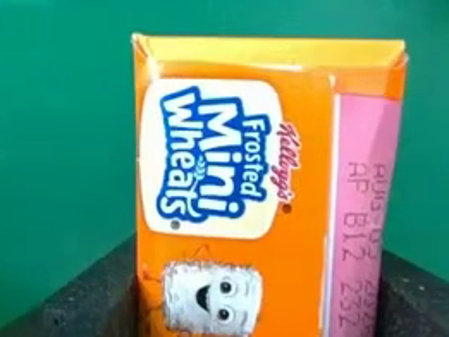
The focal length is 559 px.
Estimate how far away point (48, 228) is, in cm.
22.0
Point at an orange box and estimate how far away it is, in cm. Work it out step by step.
Location: (264, 267)
Edges: (136, 249), (380, 249)
Size in the image = 380 − 136 = 244 px
Actual size ≈ 3.7 cm
Depth = focal length × actual size ÷ size in the image = 559 × 3.7 ÷ 244 = 8.5 cm
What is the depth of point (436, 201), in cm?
20.9
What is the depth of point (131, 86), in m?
0.21
